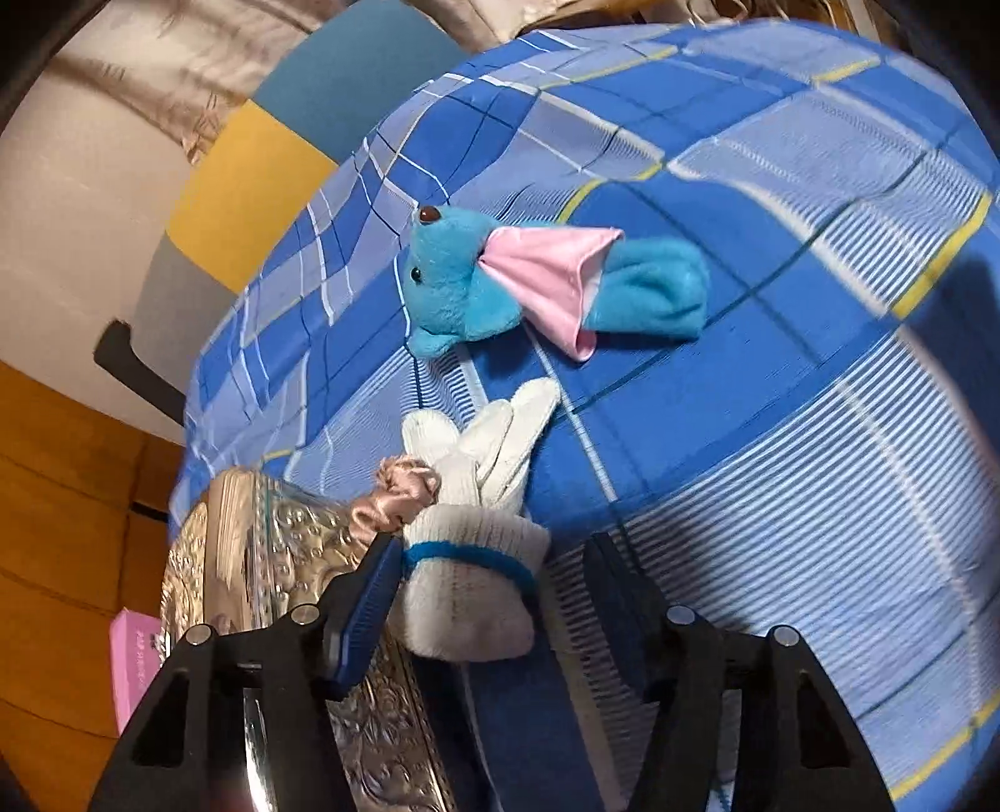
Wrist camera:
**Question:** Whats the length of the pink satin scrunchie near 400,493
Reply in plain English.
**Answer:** 3.6 centimeters, roughly.

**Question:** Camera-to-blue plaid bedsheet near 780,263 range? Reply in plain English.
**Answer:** 11.0 centimeters from the camera.

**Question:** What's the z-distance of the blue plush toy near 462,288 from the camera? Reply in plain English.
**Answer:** Its depth is about 15.6 centimeters.

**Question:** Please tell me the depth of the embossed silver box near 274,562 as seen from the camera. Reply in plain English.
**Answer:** About 11.0 centimeters from the camera.

